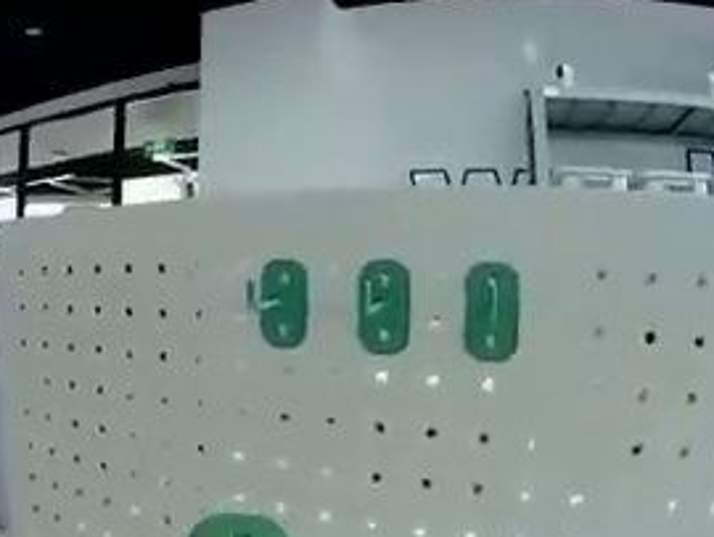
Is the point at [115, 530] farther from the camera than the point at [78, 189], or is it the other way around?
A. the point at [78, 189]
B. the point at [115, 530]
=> A
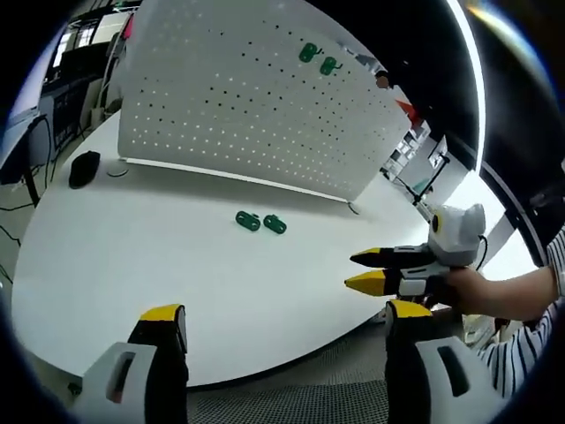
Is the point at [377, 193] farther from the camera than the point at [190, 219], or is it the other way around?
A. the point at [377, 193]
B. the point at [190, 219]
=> A
